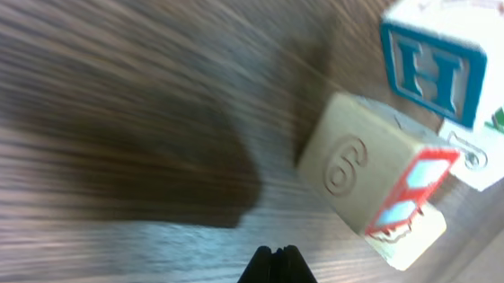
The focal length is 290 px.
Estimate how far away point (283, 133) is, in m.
0.083
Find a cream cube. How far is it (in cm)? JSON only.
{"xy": [377, 161], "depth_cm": 7.3}
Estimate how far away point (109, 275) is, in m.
0.077
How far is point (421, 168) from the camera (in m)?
0.073
